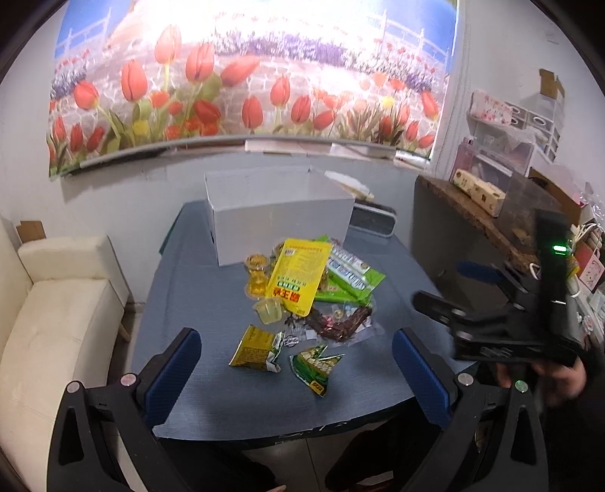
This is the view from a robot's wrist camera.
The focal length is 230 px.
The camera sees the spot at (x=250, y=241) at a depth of 418 mm.
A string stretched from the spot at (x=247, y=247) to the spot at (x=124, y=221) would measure 599 mm.
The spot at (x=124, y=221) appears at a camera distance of 662 mm.
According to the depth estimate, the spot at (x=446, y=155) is 760 mm from the camera.
